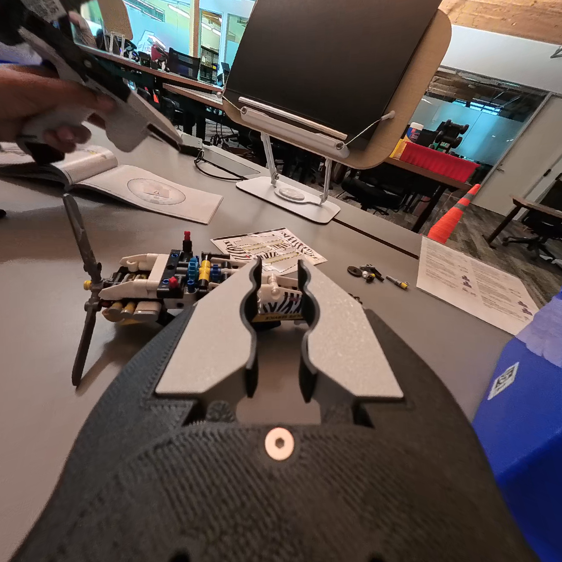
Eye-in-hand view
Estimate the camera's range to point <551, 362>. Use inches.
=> ~6.0 inches.
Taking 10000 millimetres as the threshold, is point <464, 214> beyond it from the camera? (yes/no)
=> No.
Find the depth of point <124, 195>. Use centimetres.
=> ~34.2 centimetres.
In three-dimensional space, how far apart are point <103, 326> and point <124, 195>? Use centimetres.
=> ~24.0 centimetres.
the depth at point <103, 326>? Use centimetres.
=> ~18.7 centimetres.
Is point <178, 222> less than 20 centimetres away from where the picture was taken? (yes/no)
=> No.
